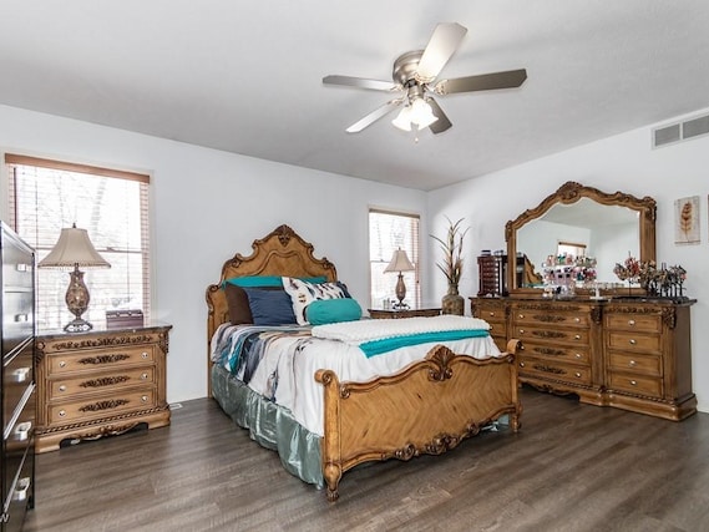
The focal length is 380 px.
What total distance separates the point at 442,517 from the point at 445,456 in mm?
668

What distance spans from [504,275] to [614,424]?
206 cm

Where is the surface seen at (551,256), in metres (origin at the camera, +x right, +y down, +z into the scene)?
(2.21, -0.11, 4.40)

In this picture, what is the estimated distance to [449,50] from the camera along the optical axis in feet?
6.12

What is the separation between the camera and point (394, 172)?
4.96 meters

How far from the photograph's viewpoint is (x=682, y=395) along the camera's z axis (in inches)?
129

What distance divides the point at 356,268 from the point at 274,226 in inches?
50.7

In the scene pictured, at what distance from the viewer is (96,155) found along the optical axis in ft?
10.8

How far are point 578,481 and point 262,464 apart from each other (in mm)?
1851

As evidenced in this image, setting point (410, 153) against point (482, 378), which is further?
point (410, 153)

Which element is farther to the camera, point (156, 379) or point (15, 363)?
point (156, 379)

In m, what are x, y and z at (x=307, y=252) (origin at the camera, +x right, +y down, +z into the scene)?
(-0.58, -0.17, 4.60)

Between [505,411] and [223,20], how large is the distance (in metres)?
3.09

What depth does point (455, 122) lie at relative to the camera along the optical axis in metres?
3.42

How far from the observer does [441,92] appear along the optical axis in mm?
2182

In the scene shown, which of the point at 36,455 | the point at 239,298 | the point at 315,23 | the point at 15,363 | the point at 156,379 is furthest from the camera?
the point at 239,298

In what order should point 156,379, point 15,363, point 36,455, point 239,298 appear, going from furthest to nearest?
point 239,298, point 156,379, point 36,455, point 15,363

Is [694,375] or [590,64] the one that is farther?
[694,375]

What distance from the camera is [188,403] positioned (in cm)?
361

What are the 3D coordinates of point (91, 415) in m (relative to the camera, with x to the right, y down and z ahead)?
(-1.91, 1.08, 2.70)

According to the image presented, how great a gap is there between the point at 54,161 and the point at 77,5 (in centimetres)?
175

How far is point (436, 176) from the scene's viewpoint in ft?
17.0

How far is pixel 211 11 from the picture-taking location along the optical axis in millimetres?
1952
